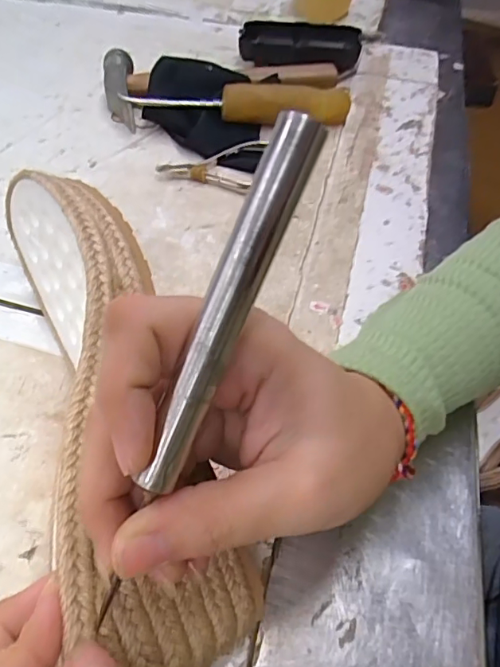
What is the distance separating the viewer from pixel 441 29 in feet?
2.139

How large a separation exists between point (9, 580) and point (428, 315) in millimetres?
209

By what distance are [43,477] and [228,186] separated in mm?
245

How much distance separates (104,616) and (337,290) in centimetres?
22.7

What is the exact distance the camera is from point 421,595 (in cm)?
22.4

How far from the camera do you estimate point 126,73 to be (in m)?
0.442

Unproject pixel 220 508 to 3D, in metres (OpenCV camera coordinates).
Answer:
(-0.009, 0.048, 0.137)

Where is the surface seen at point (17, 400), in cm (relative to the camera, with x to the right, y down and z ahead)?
(-11.9, 3.5, 24.9)

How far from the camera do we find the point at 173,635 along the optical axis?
153 millimetres

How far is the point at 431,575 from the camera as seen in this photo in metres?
0.230

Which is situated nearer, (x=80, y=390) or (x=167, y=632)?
(x=167, y=632)

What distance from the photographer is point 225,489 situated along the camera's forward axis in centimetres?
14.1

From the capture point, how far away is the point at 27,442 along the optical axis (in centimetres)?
23.5

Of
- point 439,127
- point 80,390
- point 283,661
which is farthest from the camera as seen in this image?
point 439,127

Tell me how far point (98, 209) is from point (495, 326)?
18.3cm

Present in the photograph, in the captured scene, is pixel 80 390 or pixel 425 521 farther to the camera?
pixel 425 521

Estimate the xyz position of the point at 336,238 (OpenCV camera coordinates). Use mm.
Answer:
(55, -62, 346)

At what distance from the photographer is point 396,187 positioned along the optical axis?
0.393m

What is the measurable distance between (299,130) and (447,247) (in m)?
0.291

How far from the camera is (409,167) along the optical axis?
1.356 ft

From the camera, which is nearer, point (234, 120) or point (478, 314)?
point (478, 314)

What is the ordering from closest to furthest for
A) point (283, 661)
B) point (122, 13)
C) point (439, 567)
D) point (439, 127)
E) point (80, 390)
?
point (80, 390), point (283, 661), point (439, 567), point (439, 127), point (122, 13)

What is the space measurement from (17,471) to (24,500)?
15 mm
